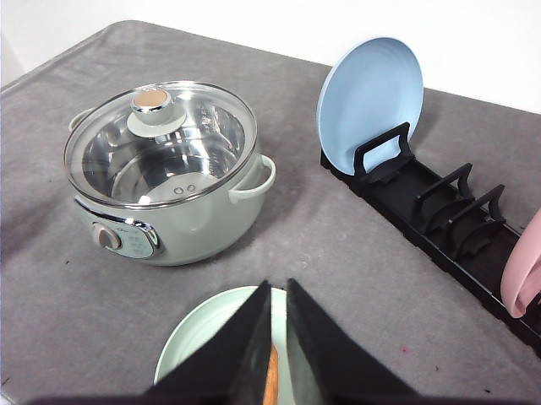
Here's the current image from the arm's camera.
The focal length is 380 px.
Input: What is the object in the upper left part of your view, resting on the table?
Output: It is a pale grey-green cooking pot with a see-through lid.
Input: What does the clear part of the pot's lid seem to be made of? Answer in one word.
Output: Glass
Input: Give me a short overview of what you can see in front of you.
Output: A grey tabletop holds a pale lidded pot on the left and a black rack with a blue dish standing in it on the right. A pink dish is partly visible at the right edge. Near the bottom, a pale green plate with something orange on it is partly hidden by your dark, blurry gripper.
Input: What is the distance between the green plate near column 194, row 330 and the pink plate near column 524, row 273, measured point to point? Roughly is fine. Spell it out.
Output: Three hundred forty-seven millimetres.
